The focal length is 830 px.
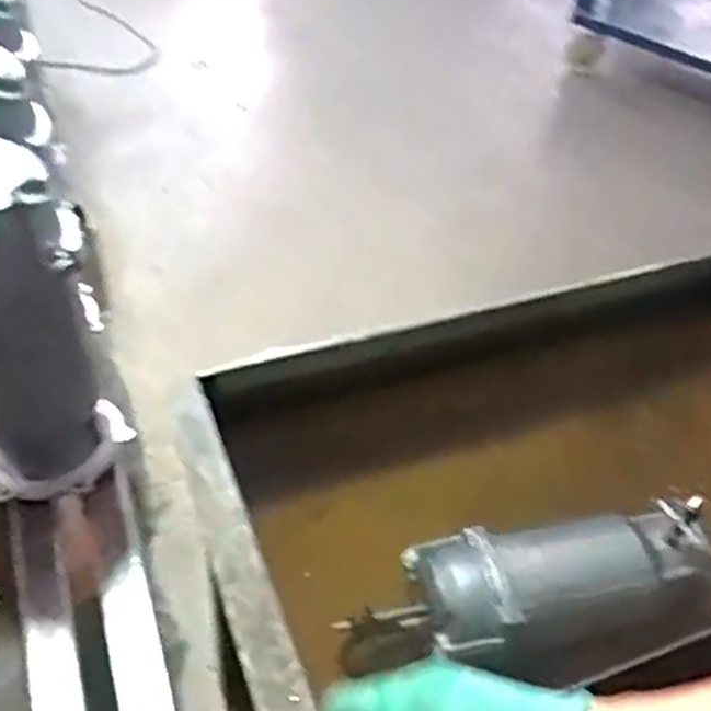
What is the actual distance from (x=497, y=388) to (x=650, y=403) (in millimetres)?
182

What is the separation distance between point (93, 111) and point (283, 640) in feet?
8.056

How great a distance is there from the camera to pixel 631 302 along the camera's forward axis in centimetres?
107.8

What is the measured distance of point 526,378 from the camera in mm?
1040

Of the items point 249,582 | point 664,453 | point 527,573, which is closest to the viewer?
point 249,582

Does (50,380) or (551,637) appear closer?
(50,380)

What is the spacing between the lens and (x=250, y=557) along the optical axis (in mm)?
704

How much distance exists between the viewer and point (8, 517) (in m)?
0.732

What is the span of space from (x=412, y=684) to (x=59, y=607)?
381 millimetres

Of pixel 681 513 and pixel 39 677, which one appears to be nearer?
pixel 39 677

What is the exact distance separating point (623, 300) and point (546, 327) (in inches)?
5.81

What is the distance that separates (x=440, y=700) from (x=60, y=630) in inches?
15.28

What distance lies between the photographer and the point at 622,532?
0.851m

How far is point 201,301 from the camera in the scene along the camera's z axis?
2.295m

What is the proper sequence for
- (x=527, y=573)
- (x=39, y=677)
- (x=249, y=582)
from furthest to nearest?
(x=527, y=573)
(x=249, y=582)
(x=39, y=677)

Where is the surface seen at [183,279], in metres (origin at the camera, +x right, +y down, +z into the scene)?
(-0.467, -0.205, 2.243)

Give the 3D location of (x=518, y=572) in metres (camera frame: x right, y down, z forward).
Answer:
(0.160, 0.213, 0.815)

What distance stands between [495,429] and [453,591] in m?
0.330

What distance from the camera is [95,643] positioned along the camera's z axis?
644 millimetres

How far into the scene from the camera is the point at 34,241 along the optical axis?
58.6 centimetres

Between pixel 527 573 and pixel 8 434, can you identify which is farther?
pixel 527 573

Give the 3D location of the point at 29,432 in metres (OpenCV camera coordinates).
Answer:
(-0.274, 0.064, 0.691)

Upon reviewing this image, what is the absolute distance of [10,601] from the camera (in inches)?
26.40
